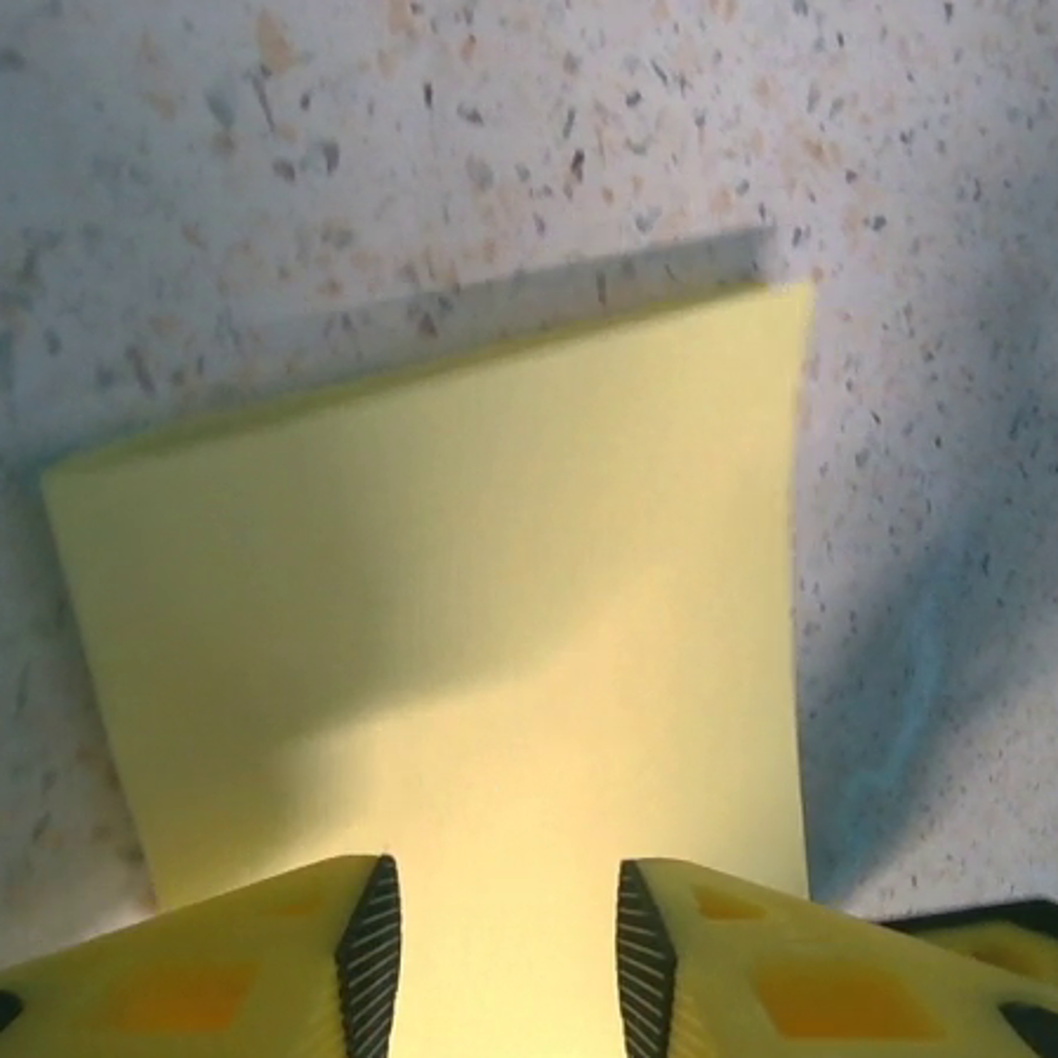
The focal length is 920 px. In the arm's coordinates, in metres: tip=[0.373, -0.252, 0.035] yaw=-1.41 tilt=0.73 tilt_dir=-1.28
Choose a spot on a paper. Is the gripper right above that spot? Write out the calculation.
Paper: pixel (451, 618)
Spot straight below the gripper: (387, 802)
Error right in the picture ≈ 0.010 m
Error up in the picture ≈ 0.022 m
Picture right, in the arm's axes = (cos(yaw), sin(yaw)) = (cos(-1.41), sin(-1.41)) = (0.160, -0.987)
Picture up, in the arm's axes = (-sin(yaw), cos(yaw)) = (0.987, 0.160)
Move = error right · picture right + error up · picture up = 0.010 · (0.160, -0.987) + 0.022 · (0.987, 0.160) = (0.023, -0.006) m
Target = tip + move = (0.373, -0.252) + (0.023, -0.006) = (0.396, -0.258) m
Distance to move = √(0.023² + (-0.006)²) = 0.024 m
Lined up (within 0.02 m)? 0.024 ≥ 0.02, so no
